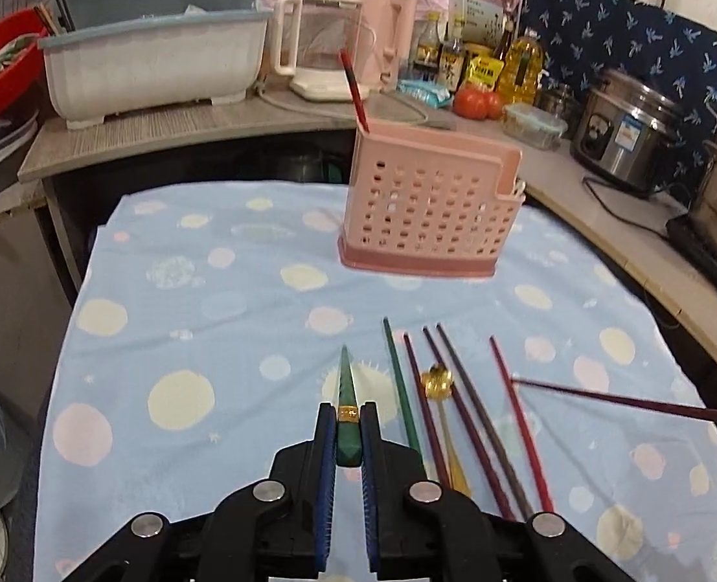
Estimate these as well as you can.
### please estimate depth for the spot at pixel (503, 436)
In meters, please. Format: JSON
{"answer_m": 0.286}

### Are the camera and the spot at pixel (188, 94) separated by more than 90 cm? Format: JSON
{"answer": false}

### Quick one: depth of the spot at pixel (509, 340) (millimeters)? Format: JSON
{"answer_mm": 372}

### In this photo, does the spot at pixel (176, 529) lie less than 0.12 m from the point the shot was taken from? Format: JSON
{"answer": true}

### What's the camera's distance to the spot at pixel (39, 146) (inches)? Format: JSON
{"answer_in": 17.9}

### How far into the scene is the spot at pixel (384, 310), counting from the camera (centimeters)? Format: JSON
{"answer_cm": 37.7}

